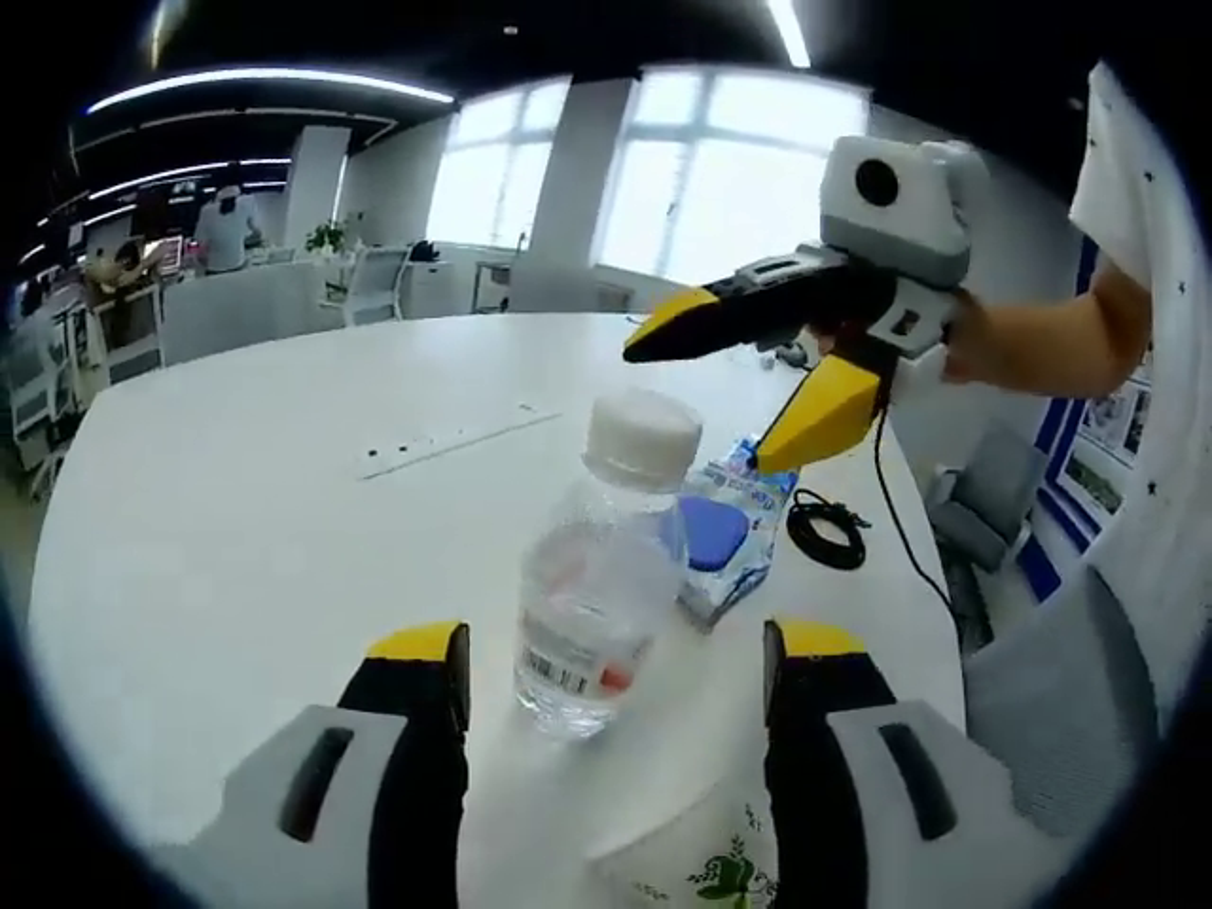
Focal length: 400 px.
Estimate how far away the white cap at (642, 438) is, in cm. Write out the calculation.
True size ≈ 3.0 cm
Endpoints: (590, 426), (695, 452)
Size in the image = √((695 − 590)² + (452 − 426)²) = 108 px
Distance from the camera = focal length × true size / size in the image = 400 × 3.0 / 108 = 11.1 cm
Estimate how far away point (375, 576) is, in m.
0.228
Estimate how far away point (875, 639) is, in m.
0.267
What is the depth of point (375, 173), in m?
3.837
